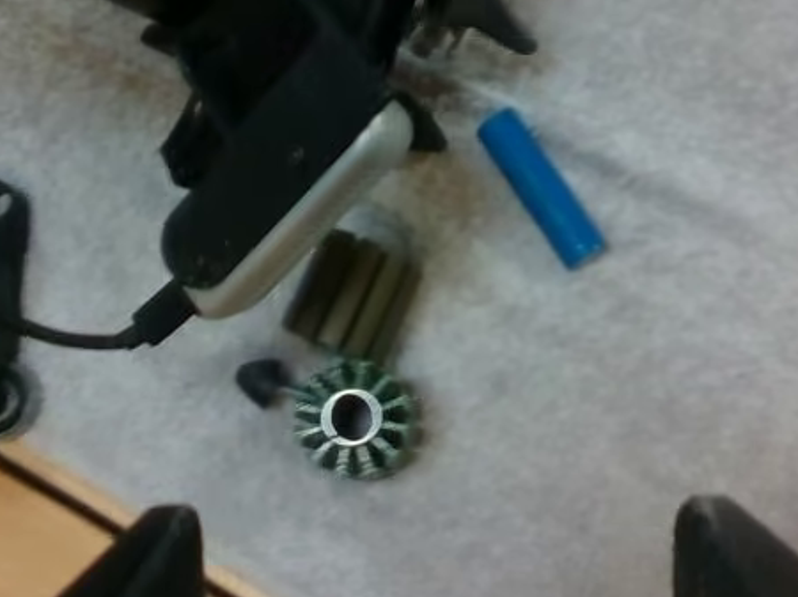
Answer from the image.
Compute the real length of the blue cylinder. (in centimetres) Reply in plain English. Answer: From one end to the other, the blue cylinder is roughly 6.6 centimeters.
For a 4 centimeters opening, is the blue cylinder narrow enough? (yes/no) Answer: yes
